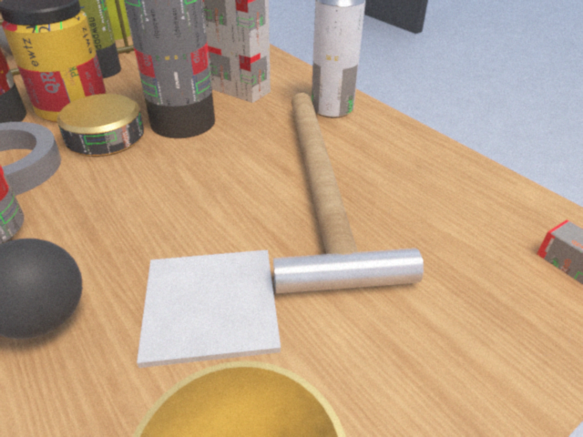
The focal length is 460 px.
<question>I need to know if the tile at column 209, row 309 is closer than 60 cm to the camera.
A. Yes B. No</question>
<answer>A.</answer>
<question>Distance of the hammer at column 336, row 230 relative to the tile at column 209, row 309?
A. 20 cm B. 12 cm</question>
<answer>B.</answer>
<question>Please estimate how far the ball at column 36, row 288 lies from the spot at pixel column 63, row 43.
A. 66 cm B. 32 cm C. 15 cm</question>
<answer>B.</answer>
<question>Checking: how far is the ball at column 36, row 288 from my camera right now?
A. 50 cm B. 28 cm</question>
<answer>B.</answer>
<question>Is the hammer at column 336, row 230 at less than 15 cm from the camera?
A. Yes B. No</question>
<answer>B.</answer>
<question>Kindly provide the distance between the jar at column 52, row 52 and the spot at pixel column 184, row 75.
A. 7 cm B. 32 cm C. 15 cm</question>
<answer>C.</answer>
